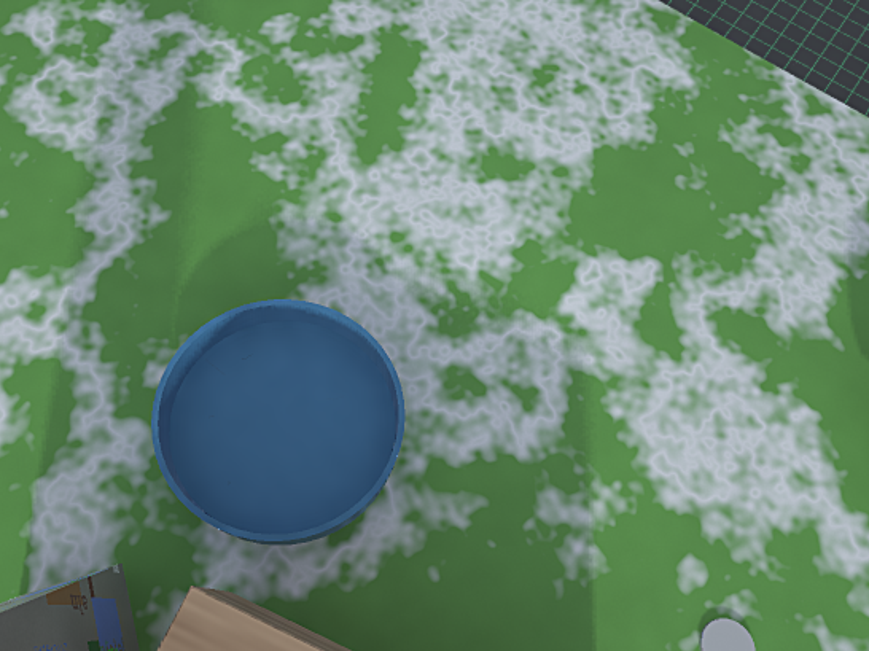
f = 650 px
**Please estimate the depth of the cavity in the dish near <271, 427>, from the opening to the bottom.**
roughly 1.6 cm

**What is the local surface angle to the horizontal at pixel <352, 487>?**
roughly 0°

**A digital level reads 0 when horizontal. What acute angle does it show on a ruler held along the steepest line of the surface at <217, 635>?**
roughly 0°

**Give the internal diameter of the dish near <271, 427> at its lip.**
roughly 9.6 cm

